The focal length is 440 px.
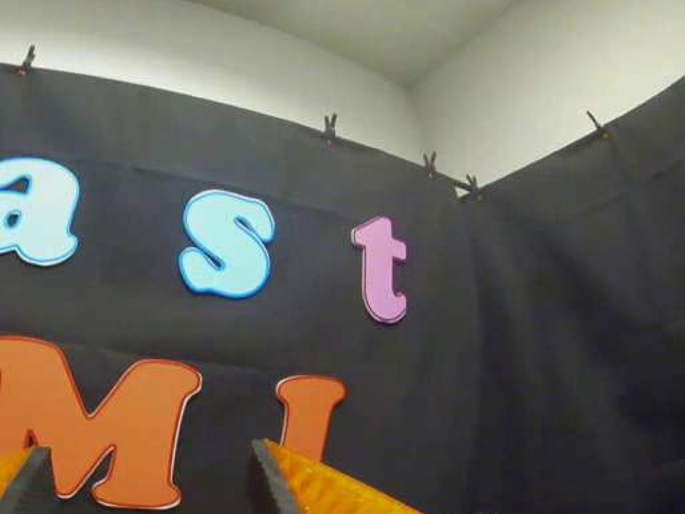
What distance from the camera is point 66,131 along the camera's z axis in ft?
1.930

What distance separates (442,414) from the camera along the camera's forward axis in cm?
84.2

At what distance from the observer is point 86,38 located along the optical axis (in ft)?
4.434

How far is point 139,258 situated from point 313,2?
218.1 cm

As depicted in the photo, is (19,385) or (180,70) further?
(180,70)

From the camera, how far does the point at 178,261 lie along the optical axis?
23.70 inches

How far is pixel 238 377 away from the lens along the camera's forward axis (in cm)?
59.9

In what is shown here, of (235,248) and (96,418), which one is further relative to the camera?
(235,248)

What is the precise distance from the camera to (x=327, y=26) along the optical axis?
2.208m

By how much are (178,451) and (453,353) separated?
0.614m

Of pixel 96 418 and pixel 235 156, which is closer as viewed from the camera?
pixel 96 418

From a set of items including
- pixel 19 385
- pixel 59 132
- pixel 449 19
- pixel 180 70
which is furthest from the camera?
pixel 449 19

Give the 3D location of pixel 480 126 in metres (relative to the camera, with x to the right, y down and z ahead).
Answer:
(0.943, -0.877, 2.498)

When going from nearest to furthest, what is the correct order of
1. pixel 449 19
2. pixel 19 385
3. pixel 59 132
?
1. pixel 19 385
2. pixel 59 132
3. pixel 449 19

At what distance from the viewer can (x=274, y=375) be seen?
637 mm

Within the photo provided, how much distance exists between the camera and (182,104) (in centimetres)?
75.7

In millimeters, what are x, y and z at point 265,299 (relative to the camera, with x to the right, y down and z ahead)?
(-122, 76, 666)

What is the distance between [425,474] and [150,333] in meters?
0.647

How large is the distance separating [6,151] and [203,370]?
1.699 feet

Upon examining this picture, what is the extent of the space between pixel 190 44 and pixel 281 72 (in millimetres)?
471

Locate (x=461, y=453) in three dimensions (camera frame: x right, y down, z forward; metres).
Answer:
(0.315, 0.465, 0.849)

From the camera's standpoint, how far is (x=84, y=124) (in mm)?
616

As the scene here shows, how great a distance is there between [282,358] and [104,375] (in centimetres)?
27.6
